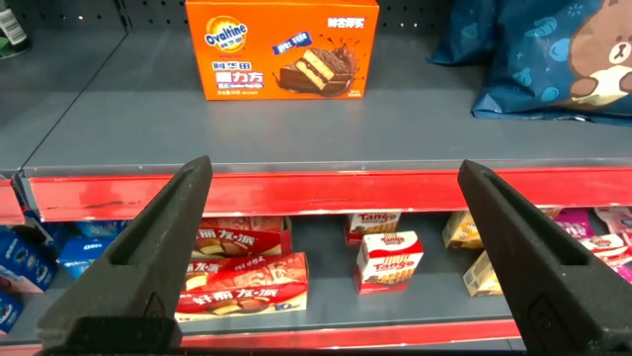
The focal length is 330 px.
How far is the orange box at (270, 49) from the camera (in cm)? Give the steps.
Real size ≈ 16.3 cm
Endpoints: (195, 49), (370, 49)
Apparent size = 370 - 195 = 175 px
Distance = focal length · real size / apparent size = 330 · 16.3 / 175 = 30.7 cm
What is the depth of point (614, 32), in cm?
28.1
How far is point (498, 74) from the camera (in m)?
0.346
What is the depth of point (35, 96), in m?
0.333
